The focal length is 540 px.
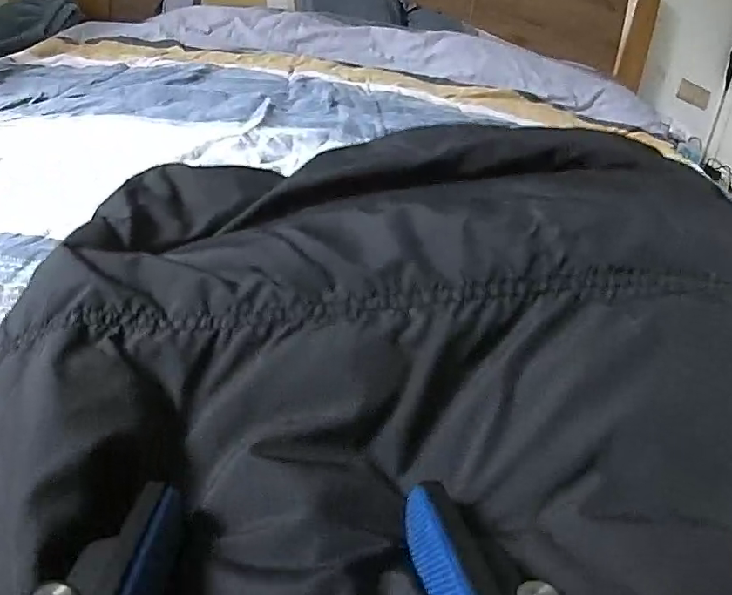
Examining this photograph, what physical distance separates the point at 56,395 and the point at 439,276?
0.124m

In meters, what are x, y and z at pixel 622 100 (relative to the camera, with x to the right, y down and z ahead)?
(0.717, -0.550, 1.290)

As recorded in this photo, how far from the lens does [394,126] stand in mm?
729

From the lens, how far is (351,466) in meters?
0.140

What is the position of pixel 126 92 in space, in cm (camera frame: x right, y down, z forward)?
(-34.3, -31.4, 70.0)

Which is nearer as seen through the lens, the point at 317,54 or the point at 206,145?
the point at 206,145

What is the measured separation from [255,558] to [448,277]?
0.106m

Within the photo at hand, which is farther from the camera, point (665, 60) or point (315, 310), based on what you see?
point (665, 60)

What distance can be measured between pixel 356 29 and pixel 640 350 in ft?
4.106

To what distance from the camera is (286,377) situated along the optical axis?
0.505 ft

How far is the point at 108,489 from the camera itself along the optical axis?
0.121 meters

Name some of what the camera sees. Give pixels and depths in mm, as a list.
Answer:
- large black puffy jacket (476, 360): 163 mm

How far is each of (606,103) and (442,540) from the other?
1.450 meters

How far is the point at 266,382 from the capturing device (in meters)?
0.153

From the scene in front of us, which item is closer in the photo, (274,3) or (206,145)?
(206,145)

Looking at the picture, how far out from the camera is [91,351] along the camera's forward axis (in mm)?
147

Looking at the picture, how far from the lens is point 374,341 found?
16.2 centimetres

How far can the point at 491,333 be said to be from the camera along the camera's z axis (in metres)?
0.167
